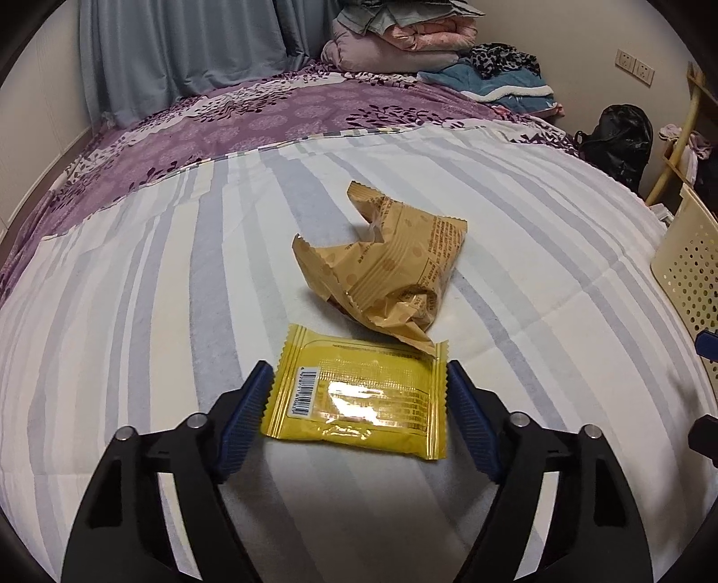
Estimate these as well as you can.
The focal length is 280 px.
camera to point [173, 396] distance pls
11.2cm
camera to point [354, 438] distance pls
9.7cm
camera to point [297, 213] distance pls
20.4cm
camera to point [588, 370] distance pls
11.5cm
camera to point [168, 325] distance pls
14.1cm
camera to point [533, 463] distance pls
5.1cm
